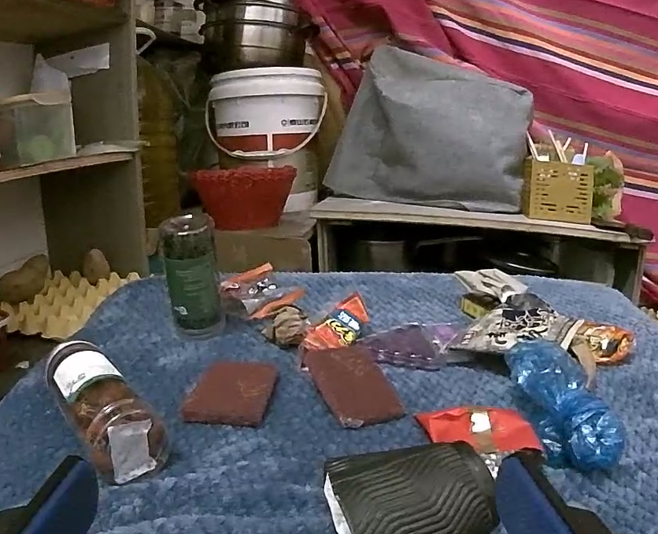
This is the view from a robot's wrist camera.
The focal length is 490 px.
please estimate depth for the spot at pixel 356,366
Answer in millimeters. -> 396 millimeters
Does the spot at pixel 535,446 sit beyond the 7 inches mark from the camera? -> yes
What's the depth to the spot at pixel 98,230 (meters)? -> 0.944 meters
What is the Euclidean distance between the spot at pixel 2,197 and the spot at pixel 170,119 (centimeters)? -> 45.3 centimeters
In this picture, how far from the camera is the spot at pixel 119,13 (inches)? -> 31.4 inches
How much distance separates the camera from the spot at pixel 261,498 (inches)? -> 10.4 inches
